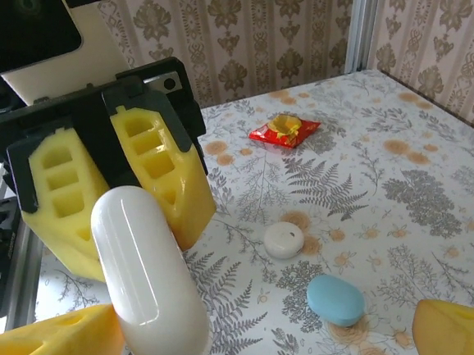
If the blue case near [336, 299] swapped spots with whatever lies at the centre of the frame, would the centre item head left or right?
Answer:
Right
Which side of the blue case near [336, 299] do I nudge, left or right, so it ends up farther from the middle of the image?
Answer:
Left
